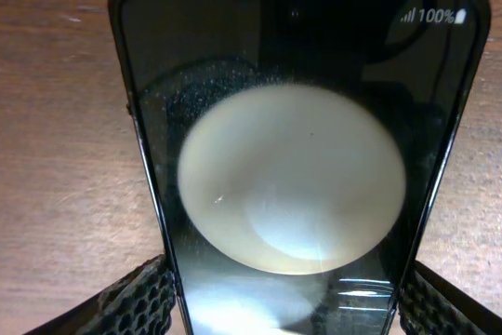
How should I move, left or right, to get my gripper in line with the phone at (386,52)?
[A] left
[B] right
B

Determine, in the wrist camera frame, whether the TCP must shift up or down to point straight at the phone at (386,52).
[A] up
[B] down
A

